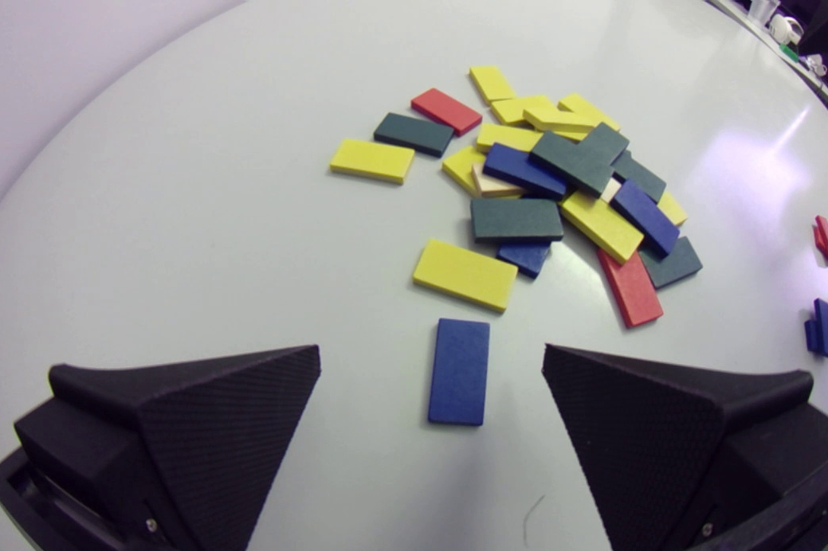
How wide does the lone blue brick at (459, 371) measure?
roughly 21 millimetres
